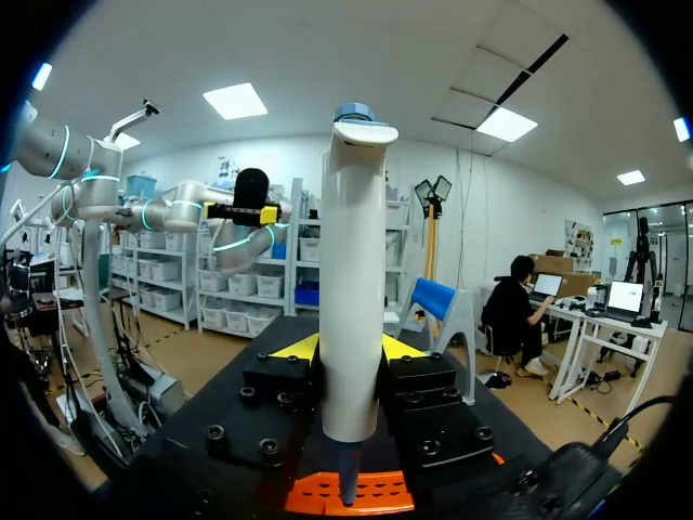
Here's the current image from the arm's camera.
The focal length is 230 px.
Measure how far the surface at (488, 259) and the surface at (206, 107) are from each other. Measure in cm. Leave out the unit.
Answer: 413
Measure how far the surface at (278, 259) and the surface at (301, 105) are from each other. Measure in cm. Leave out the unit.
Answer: 171
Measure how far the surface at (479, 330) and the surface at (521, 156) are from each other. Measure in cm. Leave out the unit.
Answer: 260
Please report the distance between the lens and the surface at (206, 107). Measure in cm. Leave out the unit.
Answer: 188
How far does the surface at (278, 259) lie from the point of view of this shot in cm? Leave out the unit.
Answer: 225
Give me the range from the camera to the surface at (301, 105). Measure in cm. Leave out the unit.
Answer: 212
